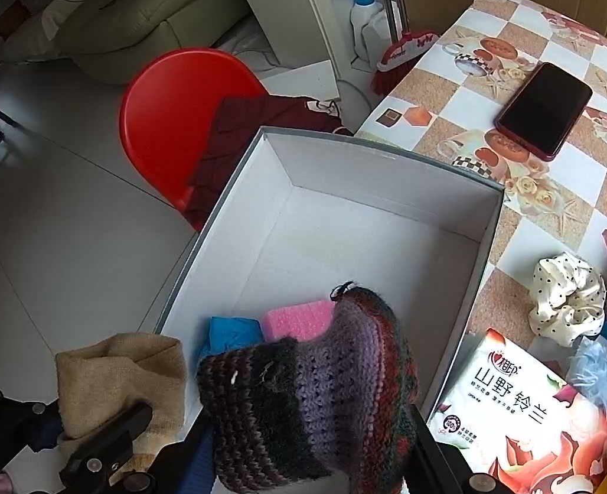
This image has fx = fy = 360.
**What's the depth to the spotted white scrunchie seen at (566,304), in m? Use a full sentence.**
Along the camera's viewing axis, the spotted white scrunchie seen at (566,304) is 0.253m out.

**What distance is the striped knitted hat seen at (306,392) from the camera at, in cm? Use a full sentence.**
The camera sees the striped knitted hat seen at (306,392) at a depth of 9.0cm.

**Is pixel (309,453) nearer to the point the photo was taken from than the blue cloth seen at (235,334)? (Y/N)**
Y

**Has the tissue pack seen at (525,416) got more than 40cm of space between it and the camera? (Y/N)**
N

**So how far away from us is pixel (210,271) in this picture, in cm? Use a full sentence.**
Pixel (210,271) sits 29.9cm from the camera.

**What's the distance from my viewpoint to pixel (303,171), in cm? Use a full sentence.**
Seen from the camera, pixel (303,171) lies at a depth of 34.5cm.

